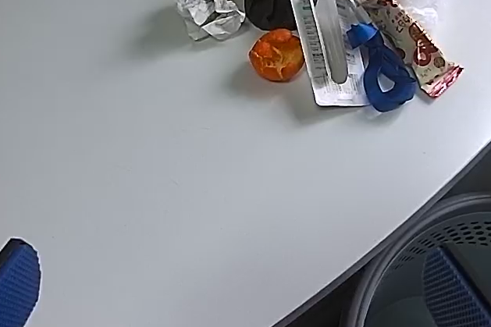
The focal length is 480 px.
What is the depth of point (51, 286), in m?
0.30
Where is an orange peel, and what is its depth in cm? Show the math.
Location: (275, 55)
Edge pixels: (248, 56), (303, 56)
Size in the image = 303 − 248 = 55 px
True size ≈ 4.4 cm
Distance from the camera = focal length × true size / size in the image = 480 × 4.4 / 55 = 38.4 cm
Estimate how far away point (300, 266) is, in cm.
30.3
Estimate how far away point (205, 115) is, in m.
0.38
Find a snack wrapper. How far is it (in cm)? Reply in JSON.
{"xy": [411, 36], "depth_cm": 37.5}
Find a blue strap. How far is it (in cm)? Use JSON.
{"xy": [379, 72], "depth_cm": 38.1}
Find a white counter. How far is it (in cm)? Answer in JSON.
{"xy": [115, 150], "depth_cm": 37.1}
